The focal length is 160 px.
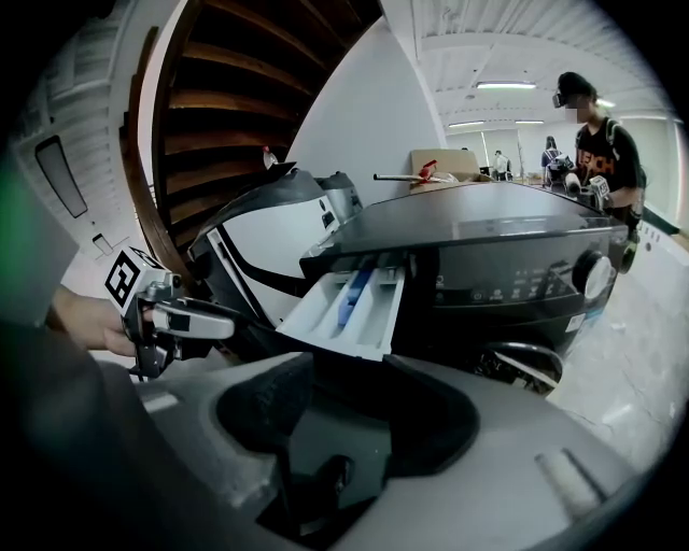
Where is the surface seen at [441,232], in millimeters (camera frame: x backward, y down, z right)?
(-200, -58, 133)

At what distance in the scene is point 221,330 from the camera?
15.8 cm

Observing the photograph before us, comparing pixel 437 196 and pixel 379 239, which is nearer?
pixel 379 239

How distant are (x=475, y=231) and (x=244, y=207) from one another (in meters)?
0.60

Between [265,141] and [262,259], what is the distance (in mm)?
1401

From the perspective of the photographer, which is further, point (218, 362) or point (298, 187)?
point (218, 362)

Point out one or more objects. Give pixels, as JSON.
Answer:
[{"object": "drawer", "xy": [350, 307]}]

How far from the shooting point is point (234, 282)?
597 mm

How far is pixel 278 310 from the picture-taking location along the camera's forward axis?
0.63m

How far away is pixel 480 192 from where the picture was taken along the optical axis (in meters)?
0.36

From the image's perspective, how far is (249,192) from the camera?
19.49 inches

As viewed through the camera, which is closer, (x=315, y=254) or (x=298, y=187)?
(x=315, y=254)

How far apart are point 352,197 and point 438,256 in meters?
1.22

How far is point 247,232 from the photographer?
490 millimetres

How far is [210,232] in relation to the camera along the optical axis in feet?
1.66

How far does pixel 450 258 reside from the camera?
0.18 meters

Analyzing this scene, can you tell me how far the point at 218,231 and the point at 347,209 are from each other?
0.89 metres

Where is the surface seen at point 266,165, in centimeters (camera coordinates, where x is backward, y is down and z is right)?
(-69.1, -56.4, -40.3)
